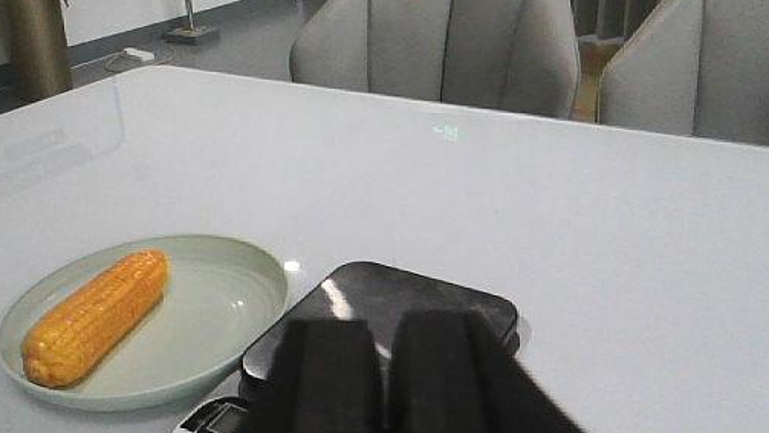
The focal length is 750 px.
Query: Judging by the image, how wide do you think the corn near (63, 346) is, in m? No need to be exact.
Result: About 0.04 metres.
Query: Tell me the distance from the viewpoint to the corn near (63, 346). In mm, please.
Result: About 470 millimetres.
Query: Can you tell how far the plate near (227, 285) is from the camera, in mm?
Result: About 580 millimetres.
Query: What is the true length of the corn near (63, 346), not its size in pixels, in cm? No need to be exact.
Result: About 13 centimetres.
